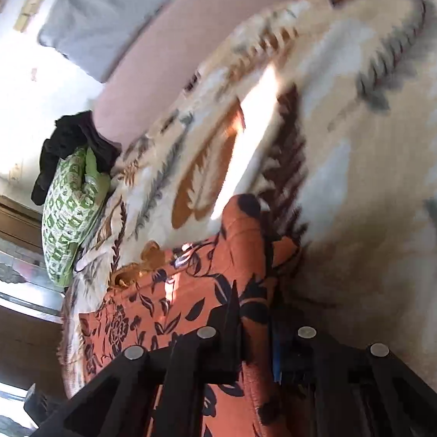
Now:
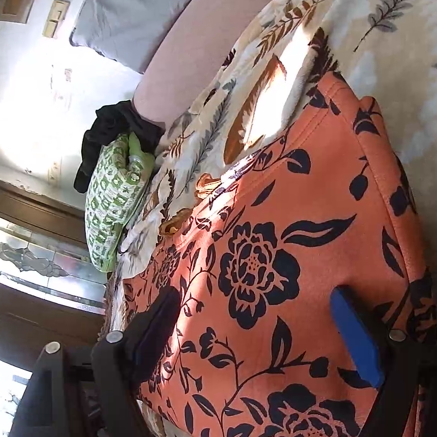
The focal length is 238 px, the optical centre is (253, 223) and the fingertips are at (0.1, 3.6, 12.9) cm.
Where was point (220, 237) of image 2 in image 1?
[161, 334]
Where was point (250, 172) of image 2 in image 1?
[185, 273]
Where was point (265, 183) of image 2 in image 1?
[196, 294]
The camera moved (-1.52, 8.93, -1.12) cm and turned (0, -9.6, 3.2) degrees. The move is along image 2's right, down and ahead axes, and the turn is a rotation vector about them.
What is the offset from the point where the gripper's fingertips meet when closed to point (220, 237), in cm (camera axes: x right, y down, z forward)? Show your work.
Match in image 1: (161, 334)
Lens distortion: too large to triangulate
Depth by eye ~ 20.2 cm
Right of the camera = (x - centre x) * depth / focal length = (220 - 253) * 20.2 / 238 = -2.8 cm
Down from the camera = (y - centre y) * depth / focal length = (237 - 223) * 20.2 / 238 = 1.2 cm
Offset = (right, down, depth) - fingertips = (-2.8, 1.2, 20.2) - (0.1, 3.6, 12.9) = (-2.9, -2.4, 7.3) cm
Between the fingers? no
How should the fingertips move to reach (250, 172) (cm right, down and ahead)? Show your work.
Match in image 1: (185, 273)
Lens distortion: small
Corrected for the turn = (185, 273) rotated by (0, 9.6, -3.2) degrees = (229, 274)
Shift in y = 274 - 172 = 102 px
Pixels from centre = 274 - 223 = 51 px
Depth = (focal length * move down - pixels from centre * move ahead) / shift = (238 * 8.93 - 51 * (-1.12)) / 102 = (2125.34 - (-57.12)) / 102 = 2182.46 / 102 = 21.4 cm
Right of the camera = (x - centre x) * depth / focal length = (250 - 253) * 21.4 / 238 = -0.3 cm
Down from the camera = (y - centre y) * depth / focal length = (172 - 223) * 21.4 / 238 = -4.6 cm
Offset = (right, down, depth) - fingertips = (-0.3, -4.6, 21.4) - (0.1, 3.6, 12.9) = (-0.4, -8.2, 8.5) cm
Between the fingers? no
